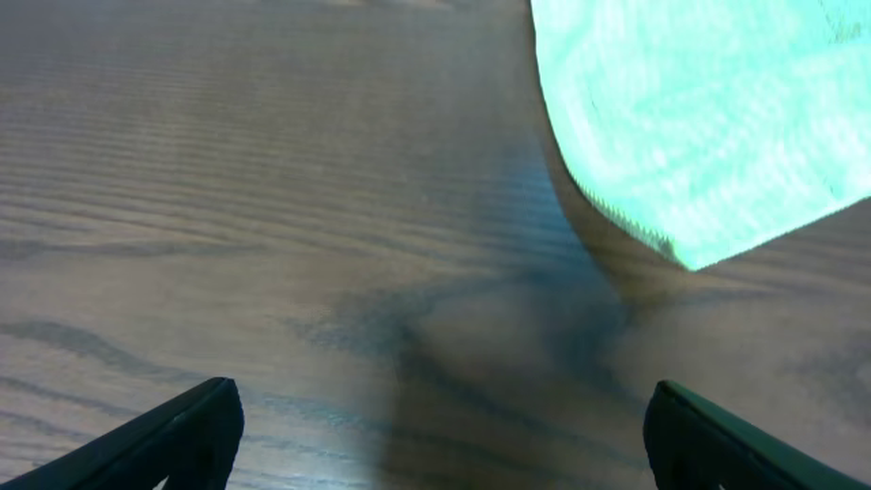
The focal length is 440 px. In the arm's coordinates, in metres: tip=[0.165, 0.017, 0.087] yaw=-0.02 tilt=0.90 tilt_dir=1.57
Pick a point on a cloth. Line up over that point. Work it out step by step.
Cloth: at (709, 90)
Spot straight below the gripper: (442, 427)
Gap right in the picture ~ 0.148 m
Gap up in the picture ~ 0.172 m
Picture right, in the arm's axes = (cos(yaw), sin(yaw)) = (cos(-0.02), sin(-0.02)) = (1.000, -0.020)
Picture up, in the arm's axes = (-sin(yaw), cos(yaw)) = (0.020, 1.000)
Move = gap right * picture right + gap up * picture up = 0.148 * (1.000, -0.020) + 0.172 * (0.020, 1.000) = (0.151, 0.169) m
Target = tip + move = (0.165, 0.017) + (0.151, 0.169) = (0.316, 0.186) m
Distance to move = sqrt(0.151**2 + 0.169**2) = 0.227 m
Lined up before the move (within 0.02 m)? 0.227 >= 0.02, so no
